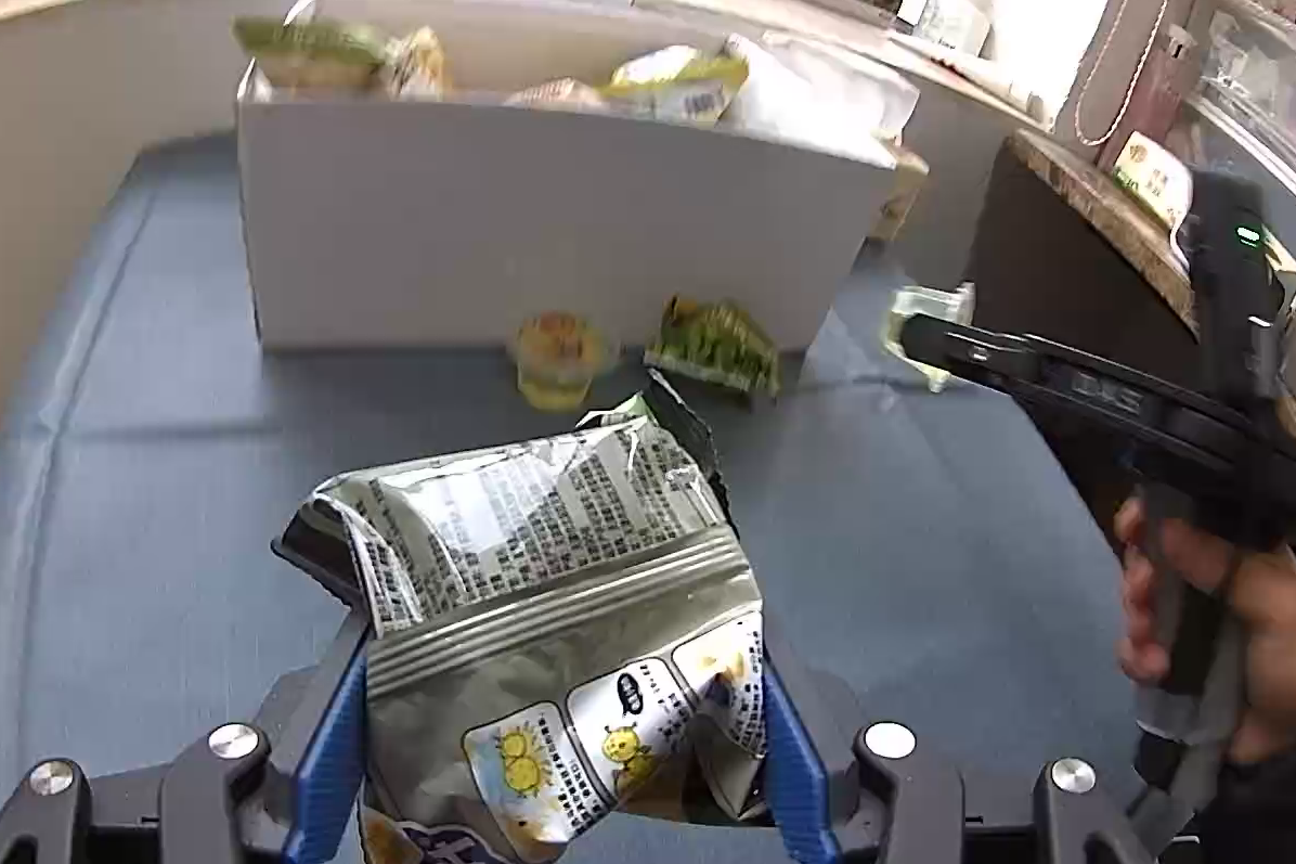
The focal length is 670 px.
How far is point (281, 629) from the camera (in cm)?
20.0
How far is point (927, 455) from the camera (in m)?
0.318
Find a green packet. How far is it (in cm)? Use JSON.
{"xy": [717, 348], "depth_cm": 29.3}
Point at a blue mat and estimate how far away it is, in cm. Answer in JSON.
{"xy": [143, 554], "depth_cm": 20.4}
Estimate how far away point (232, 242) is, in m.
0.333
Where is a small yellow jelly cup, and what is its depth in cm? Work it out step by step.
Position in the image: (560, 359)
Edge pixels: (526, 400), (586, 319)
Span in the image = sqrt((586 - 526)^2 + (400 - 319)^2) = 101 px
Actual span: about 4.3 cm
Distance from the camera = focal length * actual span / span in the image = 670 * 4.3 / 101 = 28.5 cm
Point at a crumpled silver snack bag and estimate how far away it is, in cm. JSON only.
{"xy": [544, 608], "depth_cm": 9.7}
